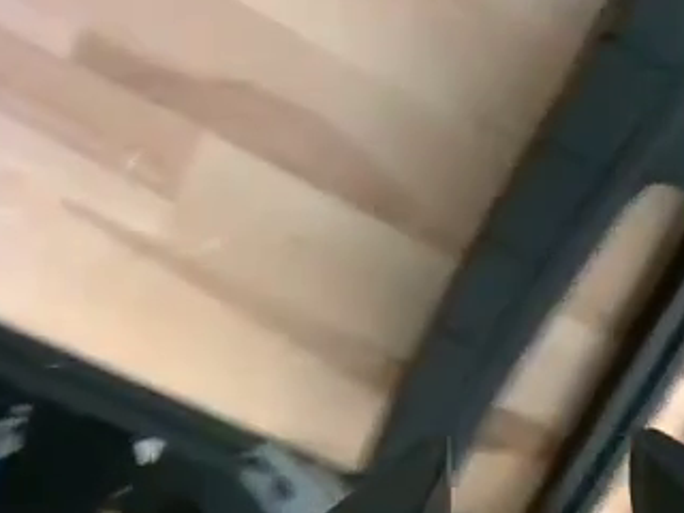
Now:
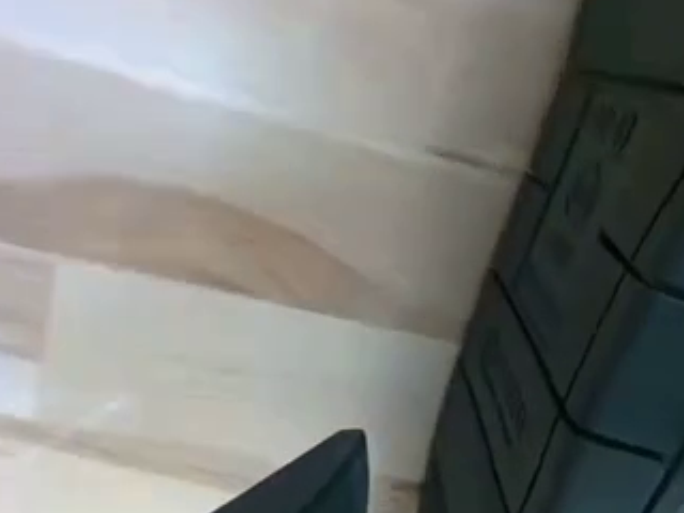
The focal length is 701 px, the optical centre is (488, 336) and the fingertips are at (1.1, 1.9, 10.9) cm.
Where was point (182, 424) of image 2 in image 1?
[253, 269]
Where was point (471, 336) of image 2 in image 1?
[469, 262]
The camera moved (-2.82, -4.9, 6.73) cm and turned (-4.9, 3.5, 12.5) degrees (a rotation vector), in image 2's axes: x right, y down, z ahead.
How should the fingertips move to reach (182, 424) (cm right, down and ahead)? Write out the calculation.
Same point in image 1: (253, 269)
Lens distortion: small
With the camera's turn undone = (253, 269) rotated by (4.9, -3.5, -12.5) degrees = (186, 265)
Disparity in y = 265 − 424 = -159 px
Pixels from centre = 265 − 336 = -71 px
Depth = (focal length × move down − pixels from centre × move ahead) ÷ disparity = (701 × (-4.9) − (-71) × 6.73) ÷ (-159) = (-3434.9 − (-477.83)) ÷ (-159) = -2957.07 ÷ (-159) = 18.6 cm
Right of the camera = (x − centre x) × depth ÷ focal length = (182 − 488) × 18.6 ÷ 701 = -8.1 cm
Down from the camera = (y − centre y) × depth ÷ focal length = (424 − 336) × 18.6 ÷ 701 = 2.3 cm
From the fingertips = (right, down, depth) − fingertips = (-8.1, 2.3, 18.6) − (1.1, 1.9, 10.9) = (-9.2, 0.4, 7.7) cm
Would closing now pinch that exact spot? no
